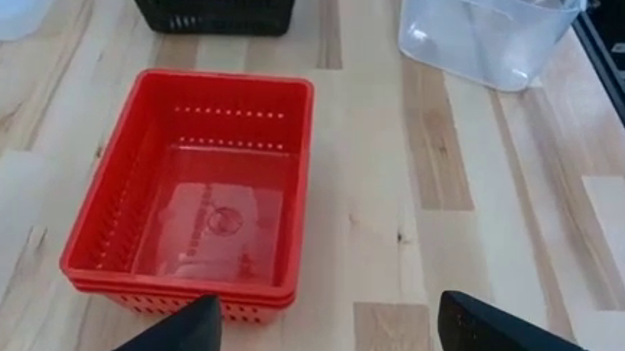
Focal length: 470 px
Would a 10 centimeters advance of the TCP along its approach vector fall short of the red basket at pixel (187, 230)? Yes.
sideways move needed to align with the black basket at pixel (193, 0) (centimetres)? Count right as positive. -9.3
Relative to my gripper, is the red basket at pixel (187, 230) on the left or the right? left
would 25 centimeters of forward travel leave the gripper short of the black basket at pixel (193, 0) Yes.
